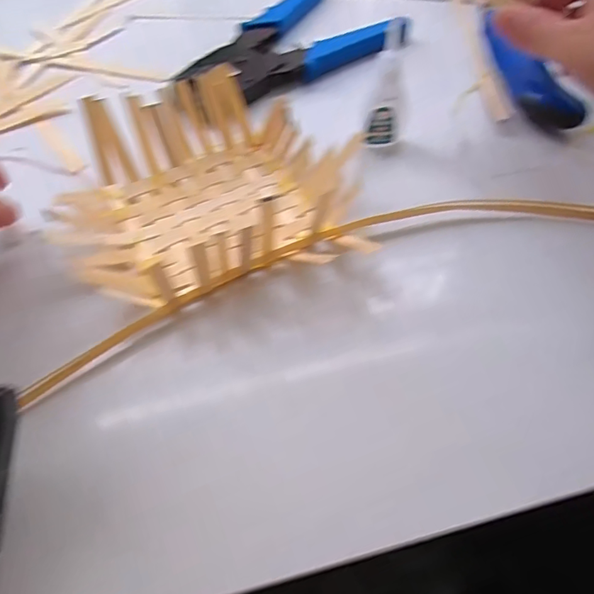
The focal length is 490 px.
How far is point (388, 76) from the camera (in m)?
0.296
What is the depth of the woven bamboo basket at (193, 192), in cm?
28.8
